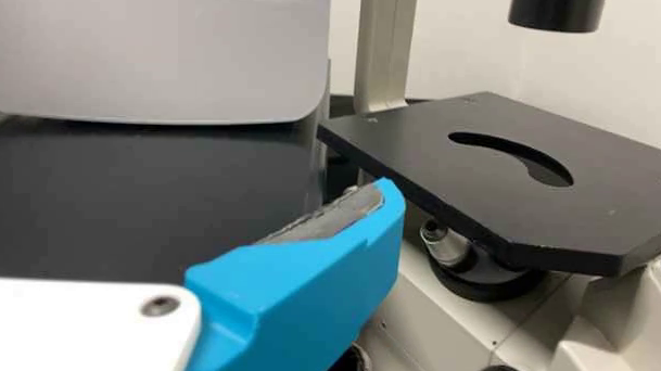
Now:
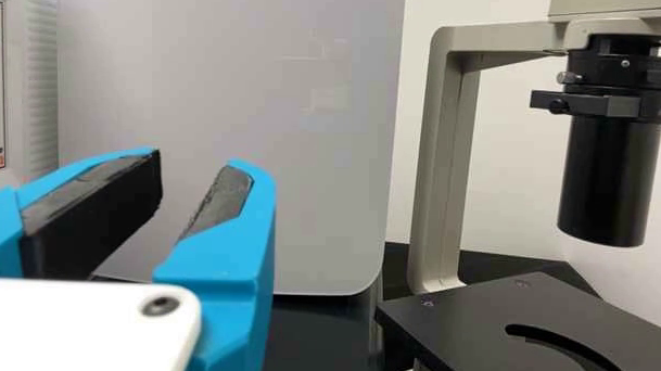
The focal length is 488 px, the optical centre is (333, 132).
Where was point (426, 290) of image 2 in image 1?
[371, 110]
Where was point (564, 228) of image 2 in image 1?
[517, 21]
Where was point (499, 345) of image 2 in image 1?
[444, 150]
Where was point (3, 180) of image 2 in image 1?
out of view
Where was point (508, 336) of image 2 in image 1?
[453, 143]
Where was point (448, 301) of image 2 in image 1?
[393, 116]
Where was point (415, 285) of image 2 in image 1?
[360, 109]
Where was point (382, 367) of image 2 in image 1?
[324, 181]
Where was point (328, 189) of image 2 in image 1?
[262, 6]
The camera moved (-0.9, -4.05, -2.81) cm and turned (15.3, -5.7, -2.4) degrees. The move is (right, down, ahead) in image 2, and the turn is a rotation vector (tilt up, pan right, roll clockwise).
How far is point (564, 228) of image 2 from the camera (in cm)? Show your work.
In image 1: (517, 21)
Lens distortion: small
With the camera's turn undone = (517, 21) rotated by (-15.3, 5.7, 2.4) degrees = (572, 160)
Parallax in y = 160 - 228 = -68 px
Pixels from centre = 160 - 132 = 28 px
Depth = (focal length × move down - pixels from centre × move ahead) / parallax = (488 × (-4.05) - 28 × (-2.81)) / (-68) = (-1976.4 - (-78.68)) / (-68) = -1897.72 / (-68) = 27.9 cm
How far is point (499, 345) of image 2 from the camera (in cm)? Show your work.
In image 1: (444, 150)
Lens distortion: small
With the camera's turn undone = (444, 150) rotated by (-15.3, 5.7, 2.4) degrees = (500, 294)
Parallax in y = 294 - 345 = -51 px
Pixels from centre = 294 - 132 = 162 px
Depth = (focal length × move down - pixels from centre × move ahead) / parallax = (488 × (-4.05) - 162 × (-2.81)) / (-51) = (-1976.4 - (-455.22)) / (-51) = -1521.18 / (-51) = 29.8 cm
